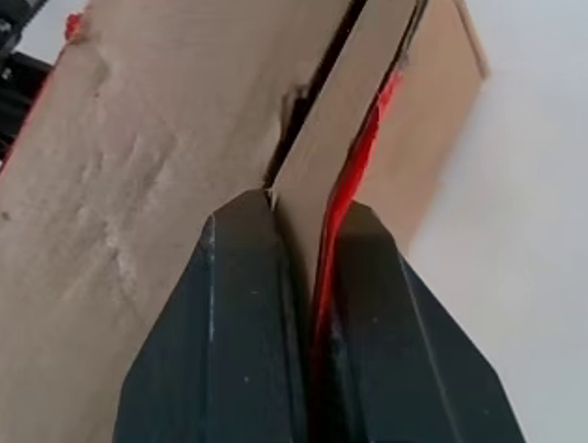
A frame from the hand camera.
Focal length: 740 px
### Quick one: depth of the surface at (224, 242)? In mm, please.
approximately 76 mm

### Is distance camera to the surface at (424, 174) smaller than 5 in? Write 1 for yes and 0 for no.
0

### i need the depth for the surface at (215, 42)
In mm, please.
approximately 118 mm

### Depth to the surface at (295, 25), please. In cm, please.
approximately 11.1 cm

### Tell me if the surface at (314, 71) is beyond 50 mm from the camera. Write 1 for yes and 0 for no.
1

